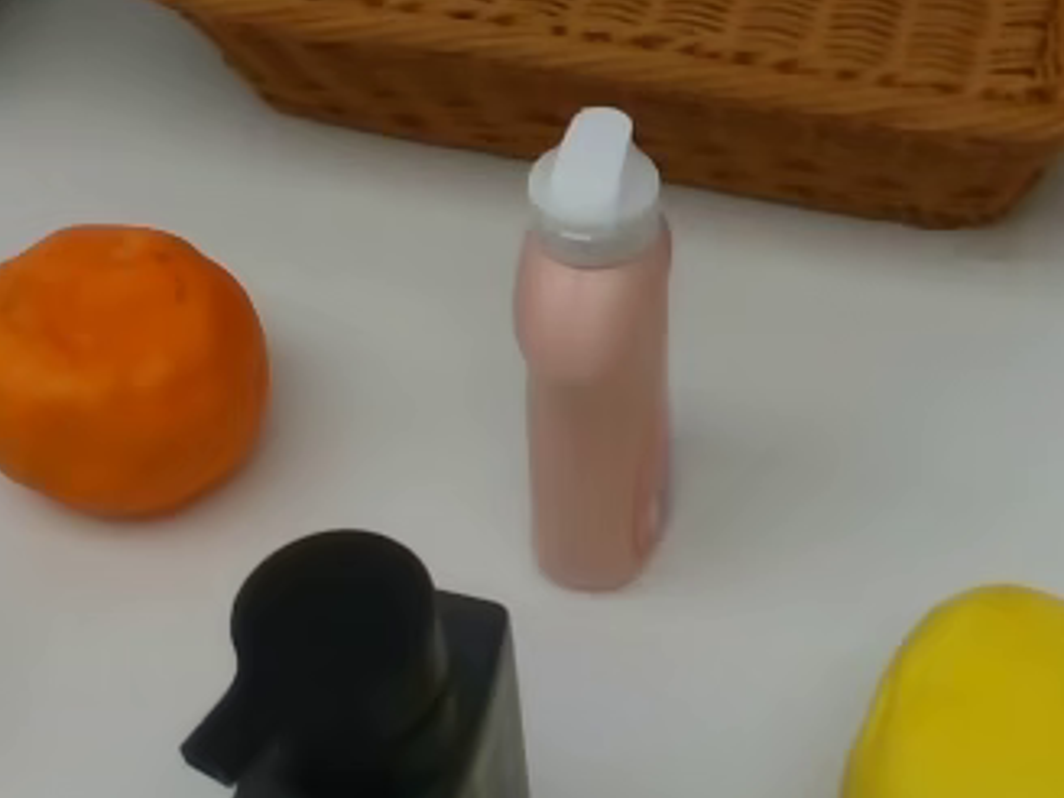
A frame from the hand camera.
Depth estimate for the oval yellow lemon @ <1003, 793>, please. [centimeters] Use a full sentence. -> From where the picture was taken, the oval yellow lemon @ <1003, 793> is about 37 centimeters away.
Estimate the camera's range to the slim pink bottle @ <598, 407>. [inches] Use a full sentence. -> In camera coordinates, the slim pink bottle @ <598, 407> has a depth of 17 inches.
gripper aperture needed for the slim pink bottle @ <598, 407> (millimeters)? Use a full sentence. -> The real width of the slim pink bottle @ <598, 407> is roughly 33 millimeters.
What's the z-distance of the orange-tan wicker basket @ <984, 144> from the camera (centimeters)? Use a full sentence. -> The orange-tan wicker basket @ <984, 144> sits 50 centimeters from the camera.
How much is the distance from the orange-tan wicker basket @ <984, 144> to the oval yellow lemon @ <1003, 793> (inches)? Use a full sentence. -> From the orange-tan wicker basket @ <984, 144> to the oval yellow lemon @ <1003, 793> it is 8 inches.
